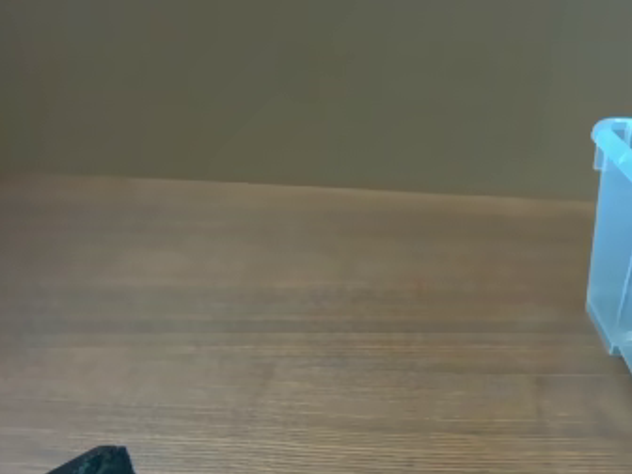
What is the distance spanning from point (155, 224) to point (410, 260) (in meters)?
0.225

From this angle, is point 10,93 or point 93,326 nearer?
point 93,326

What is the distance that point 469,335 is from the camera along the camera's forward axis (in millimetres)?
403

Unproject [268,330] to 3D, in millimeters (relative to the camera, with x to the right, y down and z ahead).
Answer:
(-30, 63, 420)

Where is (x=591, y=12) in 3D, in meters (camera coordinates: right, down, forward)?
(0.241, -0.199, 0.508)

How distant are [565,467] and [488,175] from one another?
1.161 ft

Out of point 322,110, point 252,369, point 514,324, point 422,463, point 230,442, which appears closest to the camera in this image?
point 422,463

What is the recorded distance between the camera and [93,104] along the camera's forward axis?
628mm

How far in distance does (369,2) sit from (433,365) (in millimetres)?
327

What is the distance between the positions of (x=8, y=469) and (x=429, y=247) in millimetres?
328

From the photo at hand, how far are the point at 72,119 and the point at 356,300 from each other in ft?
1.171

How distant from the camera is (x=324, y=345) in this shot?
403mm

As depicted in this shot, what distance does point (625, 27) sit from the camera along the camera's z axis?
1.669 ft

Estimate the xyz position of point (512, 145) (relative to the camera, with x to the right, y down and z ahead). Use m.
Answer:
(0.193, -0.090, 0.581)

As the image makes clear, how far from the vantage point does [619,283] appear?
1.188 ft

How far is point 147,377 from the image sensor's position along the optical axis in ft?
1.258

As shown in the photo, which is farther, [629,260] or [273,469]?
[629,260]

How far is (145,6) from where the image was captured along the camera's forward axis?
575 mm

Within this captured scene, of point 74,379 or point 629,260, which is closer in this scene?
point 629,260

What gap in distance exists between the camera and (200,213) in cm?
58.4

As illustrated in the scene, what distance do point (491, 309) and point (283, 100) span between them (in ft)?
0.951

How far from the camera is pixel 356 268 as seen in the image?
0.487 m

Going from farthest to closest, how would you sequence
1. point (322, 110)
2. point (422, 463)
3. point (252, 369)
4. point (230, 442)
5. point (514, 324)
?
point (322, 110), point (514, 324), point (252, 369), point (230, 442), point (422, 463)
